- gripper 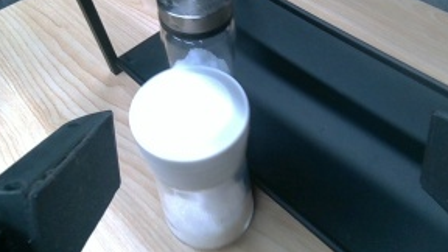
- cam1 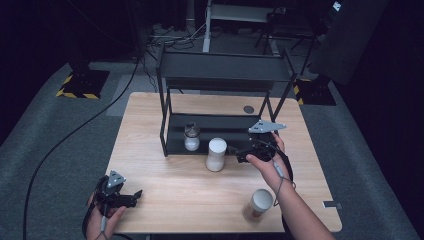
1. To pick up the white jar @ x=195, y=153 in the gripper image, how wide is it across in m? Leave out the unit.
0.047
